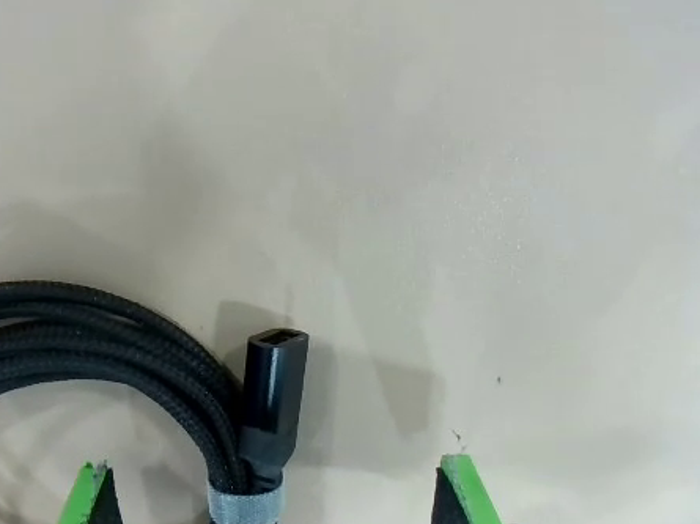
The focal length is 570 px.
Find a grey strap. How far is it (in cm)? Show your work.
Position in the image: (232, 510)
Edge pixels: (210, 507), (284, 506)
Size in the image = sqrt((284 - 210)^2 + (507 - 506)^2) = 74 px
Actual size ≈ 1.9 cm
Distance from the camera = focal length * actual size / size in the image = 570 * 1.9 / 74 = 14.6 cm
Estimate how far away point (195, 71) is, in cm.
12.0
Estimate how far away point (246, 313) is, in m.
0.142
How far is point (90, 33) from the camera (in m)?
0.115
